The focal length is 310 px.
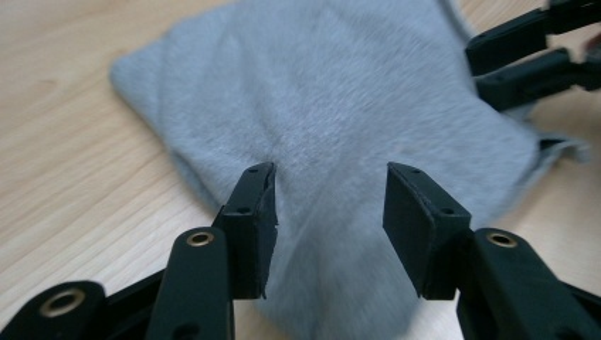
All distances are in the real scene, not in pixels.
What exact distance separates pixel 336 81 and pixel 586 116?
195 millimetres

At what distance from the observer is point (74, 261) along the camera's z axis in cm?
14.4

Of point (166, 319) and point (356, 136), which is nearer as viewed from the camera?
point (166, 319)

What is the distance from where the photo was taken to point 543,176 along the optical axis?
0.194m

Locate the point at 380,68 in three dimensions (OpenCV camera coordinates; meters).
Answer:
(0.050, -0.063, 0.190)

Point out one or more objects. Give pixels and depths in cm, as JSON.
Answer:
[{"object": "grey fabric", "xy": [319, 106], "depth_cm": 17.6}]

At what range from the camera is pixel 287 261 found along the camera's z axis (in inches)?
4.98

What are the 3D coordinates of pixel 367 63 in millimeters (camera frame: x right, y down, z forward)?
(42, -67, 193)

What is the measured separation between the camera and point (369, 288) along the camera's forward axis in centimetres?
10.0

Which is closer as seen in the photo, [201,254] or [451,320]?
[201,254]

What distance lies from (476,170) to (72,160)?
0.694 ft

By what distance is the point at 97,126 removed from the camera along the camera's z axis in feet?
0.606

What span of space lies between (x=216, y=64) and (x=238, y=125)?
0.050 metres

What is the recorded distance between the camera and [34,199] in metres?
0.158

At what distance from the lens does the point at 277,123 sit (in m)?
0.168

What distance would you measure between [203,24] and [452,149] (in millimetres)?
175

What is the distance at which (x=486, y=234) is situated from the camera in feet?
0.224

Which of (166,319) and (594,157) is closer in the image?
(166,319)
